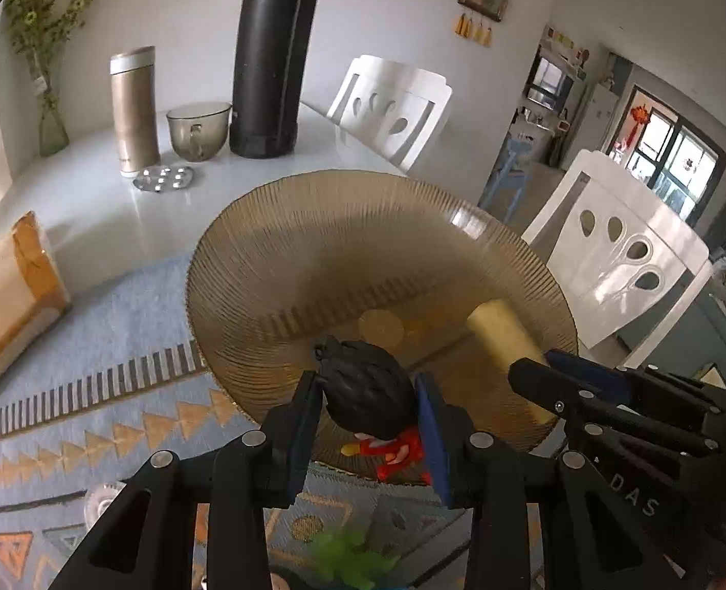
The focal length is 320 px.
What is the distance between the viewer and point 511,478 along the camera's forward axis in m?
0.059

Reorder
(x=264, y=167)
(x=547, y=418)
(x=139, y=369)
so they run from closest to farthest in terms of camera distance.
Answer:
(x=547, y=418), (x=139, y=369), (x=264, y=167)

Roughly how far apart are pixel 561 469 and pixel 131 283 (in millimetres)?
311

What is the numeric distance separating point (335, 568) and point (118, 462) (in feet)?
0.473

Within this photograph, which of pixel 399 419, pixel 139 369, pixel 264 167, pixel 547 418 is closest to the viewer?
pixel 399 419

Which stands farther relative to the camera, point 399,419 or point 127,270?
point 127,270

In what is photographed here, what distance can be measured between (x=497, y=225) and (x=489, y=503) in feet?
0.823

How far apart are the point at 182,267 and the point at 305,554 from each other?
24.5 cm

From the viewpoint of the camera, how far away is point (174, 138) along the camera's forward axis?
358 mm

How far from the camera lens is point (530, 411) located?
5.82 inches

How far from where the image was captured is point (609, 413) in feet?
0.263

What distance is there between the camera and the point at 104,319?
19.4cm

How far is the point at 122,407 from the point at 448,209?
309 mm

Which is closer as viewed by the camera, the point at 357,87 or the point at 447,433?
the point at 447,433

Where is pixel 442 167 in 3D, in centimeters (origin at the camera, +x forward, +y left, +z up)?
(129.8, -35.6, 57.1)

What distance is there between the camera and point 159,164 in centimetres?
37.2

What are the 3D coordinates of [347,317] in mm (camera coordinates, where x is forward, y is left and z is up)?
(248, 12, -17)

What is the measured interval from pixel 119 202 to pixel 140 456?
1.067ft

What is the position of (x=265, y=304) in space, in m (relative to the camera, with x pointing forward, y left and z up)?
(0.216, 0.069, -0.006)

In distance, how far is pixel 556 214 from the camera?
21.20 inches

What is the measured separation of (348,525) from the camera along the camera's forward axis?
14.3 cm

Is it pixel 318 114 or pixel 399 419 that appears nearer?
pixel 399 419

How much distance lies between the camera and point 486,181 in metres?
1.540
